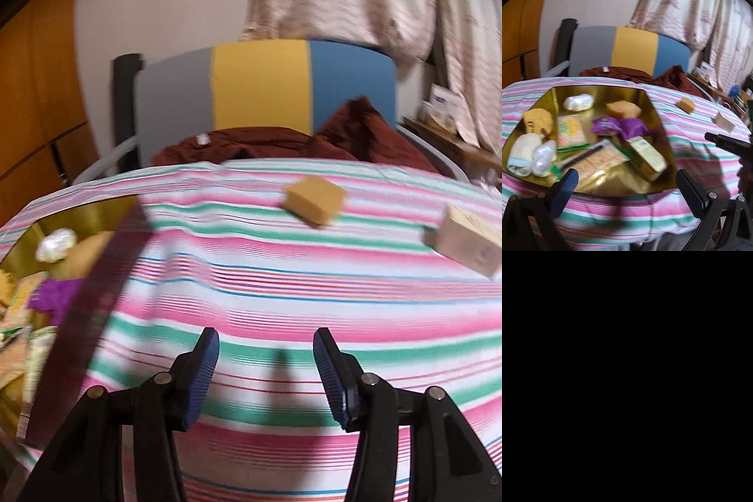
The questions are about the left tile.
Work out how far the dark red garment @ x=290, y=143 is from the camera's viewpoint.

around 809 millimetres

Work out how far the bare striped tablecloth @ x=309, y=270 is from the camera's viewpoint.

around 213 millimetres

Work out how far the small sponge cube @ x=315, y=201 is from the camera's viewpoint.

around 251 millimetres

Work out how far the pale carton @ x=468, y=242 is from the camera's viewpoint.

around 189 millimetres

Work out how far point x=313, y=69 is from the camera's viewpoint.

around 697 millimetres

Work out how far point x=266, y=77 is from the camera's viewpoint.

around 738 millimetres

